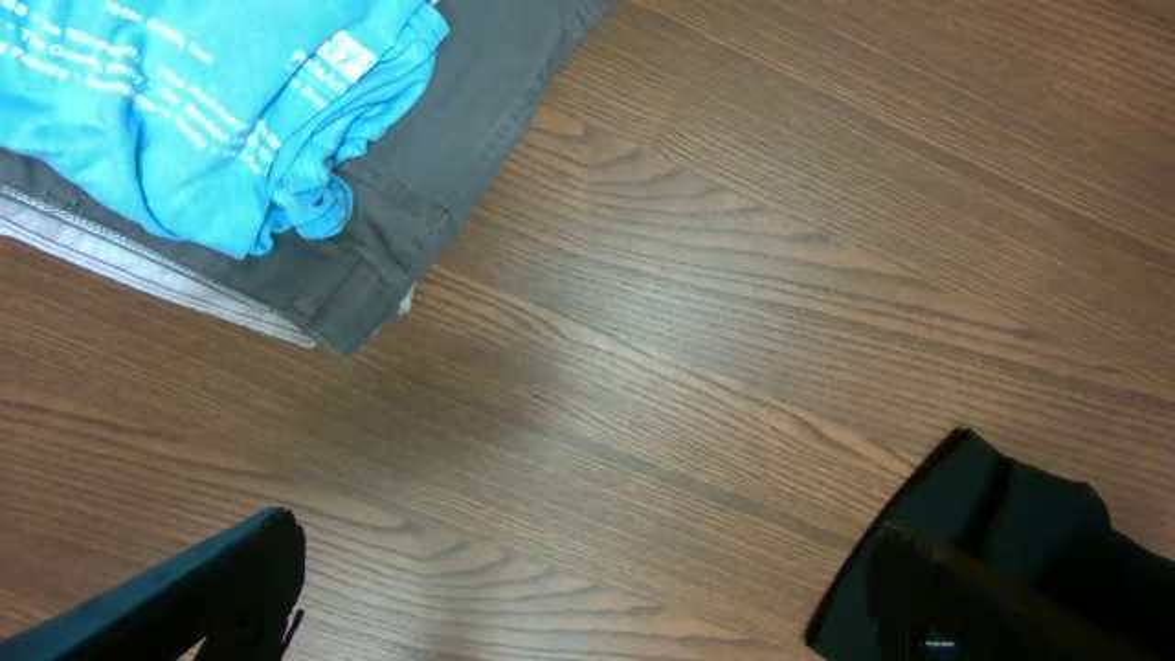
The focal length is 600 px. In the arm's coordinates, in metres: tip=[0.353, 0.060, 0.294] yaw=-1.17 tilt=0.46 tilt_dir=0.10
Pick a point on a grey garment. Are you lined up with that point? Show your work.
Grey garment: pixel (333, 283)
Spot straight below the gripper: (522, 373)
Error right in the picture ≈ -0.099 m
Error up in the picture ≈ 0.053 m
Picture right, in the arm's axes = (cos(yaw), sin(yaw)) = (cos(-1.17), sin(-1.17)) = (0.390, -0.921)
Picture up, in the arm's axes = (-sin(yaw), cos(yaw)) = (0.921, 0.390)
Move = error right · picture right + error up · picture up = -0.099 · (0.390, -0.921) + 0.053 · (0.921, 0.390) = (0.010, 0.112) m
Target = tip + move = (0.353, 0.060) + (0.010, 0.112) = (0.363, 0.172) m
Length of the move = √(0.010² + 0.112²) = 0.112 m
Lined up (within 0.02 m)? 0.112 ≥ 0.02, so no
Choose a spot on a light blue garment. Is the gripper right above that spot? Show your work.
Light blue garment: pixel (197, 107)
Spot straight below the gripper: (522, 373)
Error right in the picture ≈ -0.156 m
Error up in the picture ≈ 0.134 m
Picture right, in the arm's axes = (cos(yaw), sin(yaw)) = (cos(-1.17), sin(-1.17)) = (0.390, -0.921)
Picture up, in the arm's axes = (-sin(yaw), cos(yaw)) = (0.921, 0.390)
Move = error right · picture right + error up · picture up = -0.156 · (0.390, -0.921) + 0.134 · (0.921, 0.390) = (0.063, 0.196) m
Target = tip + move = (0.353, 0.060) + (0.063, 0.196) = (0.416, 0.256) m
Length of the move = √(0.063² + 0.196²) = 0.206 m
Lined up (within 0.02 m)? 0.206 ≥ 0.02, so no
